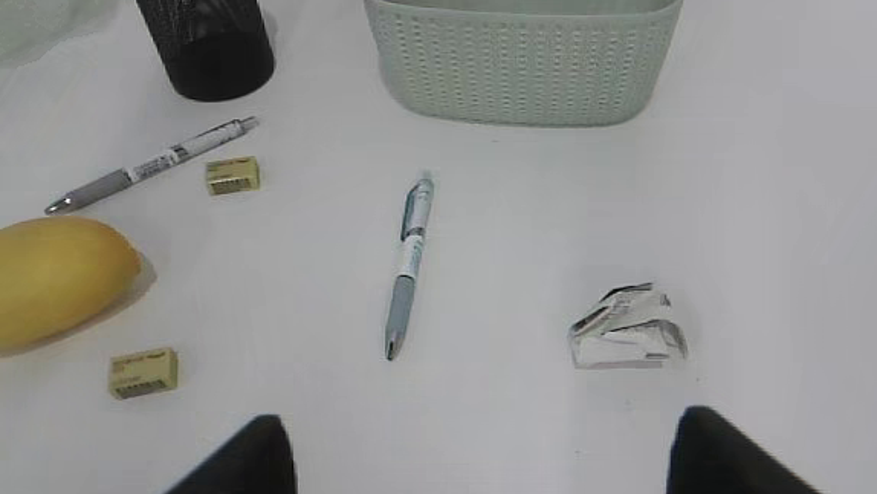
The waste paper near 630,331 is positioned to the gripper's right.
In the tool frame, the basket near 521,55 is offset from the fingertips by 1.2 inches right, 0.9 inches up and 15.4 inches forward.
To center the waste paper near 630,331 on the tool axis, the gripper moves 3.3 inches right and 4.1 inches down.
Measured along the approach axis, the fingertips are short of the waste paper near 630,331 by 10.2 inches.
